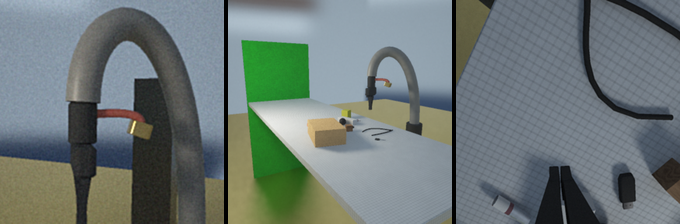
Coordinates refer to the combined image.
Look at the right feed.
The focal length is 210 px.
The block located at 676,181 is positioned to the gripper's right.
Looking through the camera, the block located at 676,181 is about 23.2 cm away.
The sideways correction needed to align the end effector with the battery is 5.1 cm left.
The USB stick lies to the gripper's right.
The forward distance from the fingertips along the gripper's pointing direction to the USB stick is 8.8 cm.
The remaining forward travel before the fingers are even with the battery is 8.2 cm.
